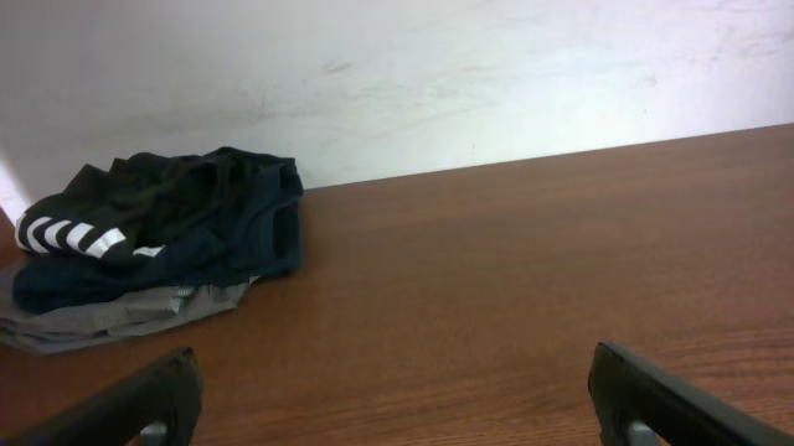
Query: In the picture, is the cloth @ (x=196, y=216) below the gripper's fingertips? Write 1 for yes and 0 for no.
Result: 0
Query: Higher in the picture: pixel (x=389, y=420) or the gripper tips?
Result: the gripper tips
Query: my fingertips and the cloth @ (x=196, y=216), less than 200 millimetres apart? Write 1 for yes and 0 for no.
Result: 0
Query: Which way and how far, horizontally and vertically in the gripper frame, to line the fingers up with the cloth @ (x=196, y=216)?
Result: left by 198 millimetres; down by 94 millimetres
